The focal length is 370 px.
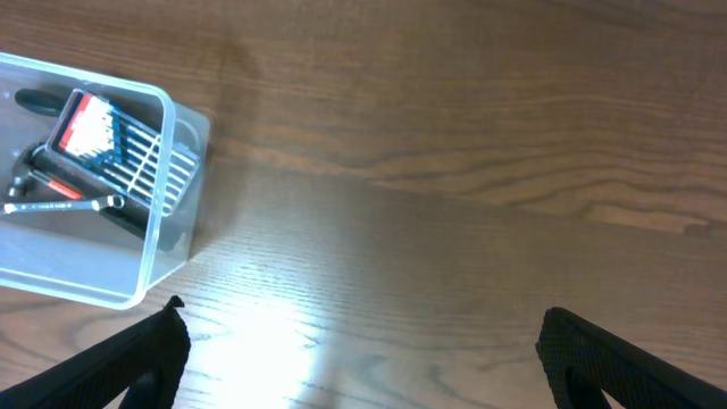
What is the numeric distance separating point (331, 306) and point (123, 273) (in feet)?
0.758

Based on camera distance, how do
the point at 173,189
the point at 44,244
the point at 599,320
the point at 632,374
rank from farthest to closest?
the point at 44,244, the point at 599,320, the point at 173,189, the point at 632,374

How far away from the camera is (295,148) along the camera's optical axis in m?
0.380

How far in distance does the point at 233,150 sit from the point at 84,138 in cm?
14.3

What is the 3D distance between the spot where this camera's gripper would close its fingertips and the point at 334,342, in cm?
32.3

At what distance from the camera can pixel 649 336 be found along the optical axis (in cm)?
37.6

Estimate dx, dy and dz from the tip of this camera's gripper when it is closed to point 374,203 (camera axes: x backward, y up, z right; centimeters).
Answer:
(-28.6, 3.4, 1.5)

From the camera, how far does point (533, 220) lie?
37.3cm

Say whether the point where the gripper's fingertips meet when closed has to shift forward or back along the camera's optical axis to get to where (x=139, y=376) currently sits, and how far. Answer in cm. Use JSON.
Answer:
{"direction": "back", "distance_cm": 1.7}

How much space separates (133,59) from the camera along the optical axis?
38.0cm

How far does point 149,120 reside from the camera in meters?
0.367

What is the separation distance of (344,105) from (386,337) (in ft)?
0.811

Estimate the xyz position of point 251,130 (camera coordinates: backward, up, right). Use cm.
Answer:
(-38.1, 7.5, -11.2)

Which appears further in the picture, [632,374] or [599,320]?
[599,320]

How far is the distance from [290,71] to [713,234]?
455mm

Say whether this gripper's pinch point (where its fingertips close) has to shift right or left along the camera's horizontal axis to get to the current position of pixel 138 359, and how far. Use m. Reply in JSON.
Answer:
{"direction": "left", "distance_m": 0.047}

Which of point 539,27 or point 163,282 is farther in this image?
point 163,282

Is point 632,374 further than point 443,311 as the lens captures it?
No

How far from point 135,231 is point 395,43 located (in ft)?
1.083

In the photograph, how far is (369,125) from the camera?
1.228 feet

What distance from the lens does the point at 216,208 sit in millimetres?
390

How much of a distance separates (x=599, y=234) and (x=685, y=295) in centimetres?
10.8

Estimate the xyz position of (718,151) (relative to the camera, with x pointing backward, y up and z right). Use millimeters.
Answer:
(-358, 50, 351)

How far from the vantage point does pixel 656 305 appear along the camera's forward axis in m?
0.373

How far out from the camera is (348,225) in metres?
0.384

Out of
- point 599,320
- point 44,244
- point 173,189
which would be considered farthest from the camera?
point 44,244

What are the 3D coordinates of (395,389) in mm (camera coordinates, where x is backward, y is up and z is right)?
(-396, -201, 39)
